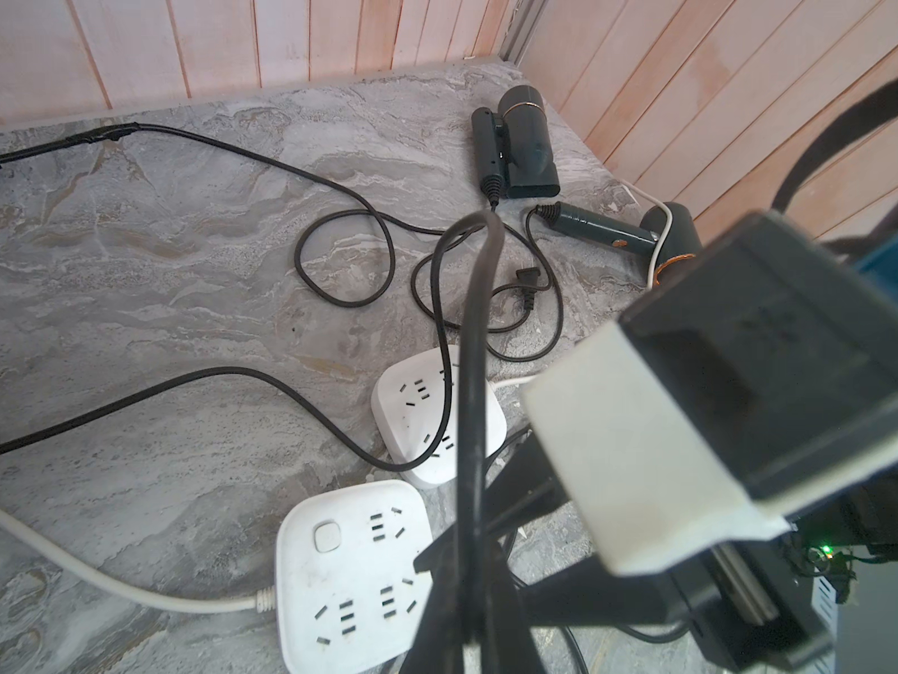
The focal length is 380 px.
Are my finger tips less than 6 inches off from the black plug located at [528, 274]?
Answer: No.
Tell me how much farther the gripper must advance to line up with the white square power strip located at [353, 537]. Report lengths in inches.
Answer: 4.0 inches.
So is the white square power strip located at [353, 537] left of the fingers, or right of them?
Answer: Left.
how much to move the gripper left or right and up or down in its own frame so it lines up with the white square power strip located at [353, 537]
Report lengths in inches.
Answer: 3.0 inches left, 4.9 inches down.
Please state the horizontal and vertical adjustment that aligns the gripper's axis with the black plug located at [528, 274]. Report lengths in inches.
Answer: 2.5 inches right, 1.6 inches down.
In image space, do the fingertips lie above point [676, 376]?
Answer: No.
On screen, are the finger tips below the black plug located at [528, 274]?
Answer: Yes.
